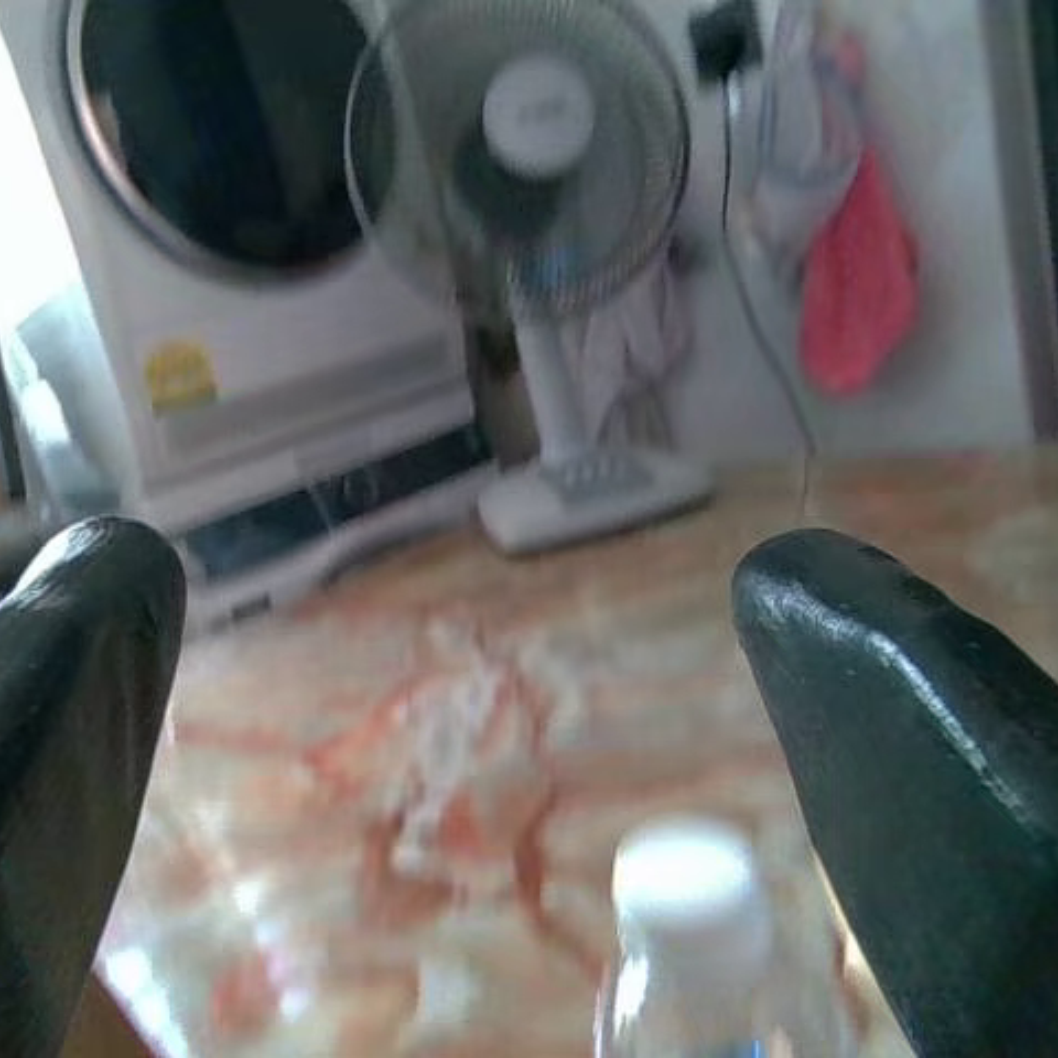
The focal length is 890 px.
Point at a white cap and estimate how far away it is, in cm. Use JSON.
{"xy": [691, 893], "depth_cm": 18.2}
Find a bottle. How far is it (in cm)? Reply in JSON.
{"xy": [704, 981], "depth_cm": 18.2}
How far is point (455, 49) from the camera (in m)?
0.831
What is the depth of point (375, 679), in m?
0.691
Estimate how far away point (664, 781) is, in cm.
45.0
